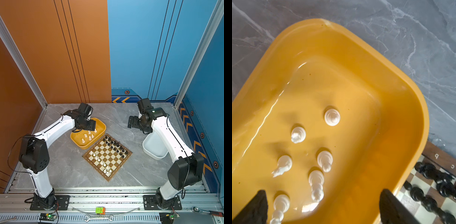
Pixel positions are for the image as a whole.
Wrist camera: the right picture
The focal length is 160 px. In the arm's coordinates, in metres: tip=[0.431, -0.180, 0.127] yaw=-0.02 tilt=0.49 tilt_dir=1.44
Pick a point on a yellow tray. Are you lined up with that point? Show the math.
Yellow tray: at (348, 35)
Where the gripper would land: (317, 155)
Error right in the image ≈ 0.026 m
Error up in the image ≈ 0.114 m
Image right, in the arm's axes = (cos(yaw), sin(yaw)) = (cos(-0.02), sin(-0.02)) = (1.000, -0.020)
Image up, in the arm's axes = (-sin(yaw), cos(yaw)) = (0.020, 1.000)
Move = error right × image right + error up × image up = 0.026 × (1.000, -0.020) + 0.114 × (0.020, 1.000) = (0.028, 0.113) m
New position = tip + move = (0.431, -0.180) + (0.028, 0.113) = (0.459, -0.067) m
Distance to move = √(0.028² + 0.113²) = 0.116 m
Lined up (within 0.02 m)? 0.116 ≥ 0.02, so no
